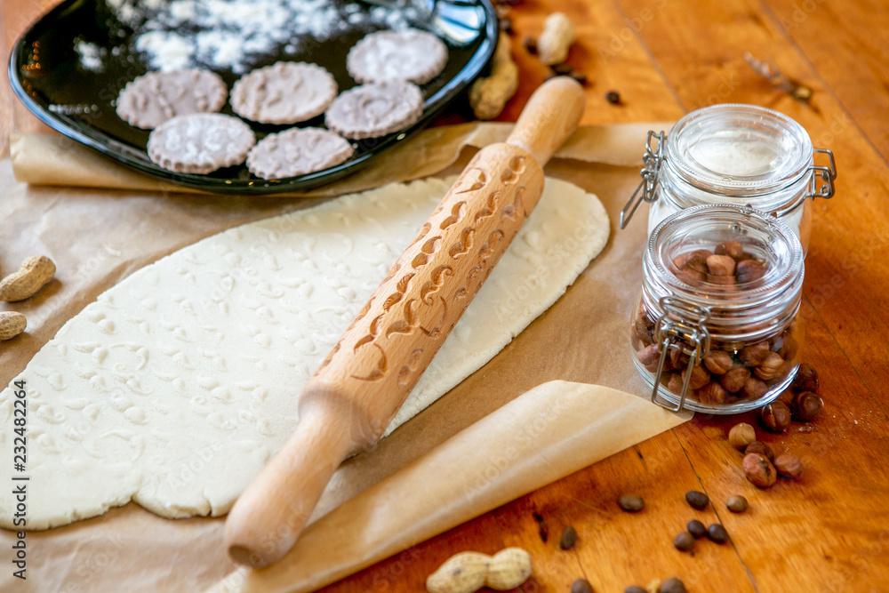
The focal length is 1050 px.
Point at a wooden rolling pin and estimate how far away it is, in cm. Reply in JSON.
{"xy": [403, 325], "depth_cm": 61.0}
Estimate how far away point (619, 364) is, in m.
0.66
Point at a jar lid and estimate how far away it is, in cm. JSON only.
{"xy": [733, 297], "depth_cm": 56.9}
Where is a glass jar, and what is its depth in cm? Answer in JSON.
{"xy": [734, 166], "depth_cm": 64.9}
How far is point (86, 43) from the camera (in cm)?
83.9
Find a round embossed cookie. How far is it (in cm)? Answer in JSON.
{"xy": [170, 96], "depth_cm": 79.7}
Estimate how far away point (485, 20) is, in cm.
82.6
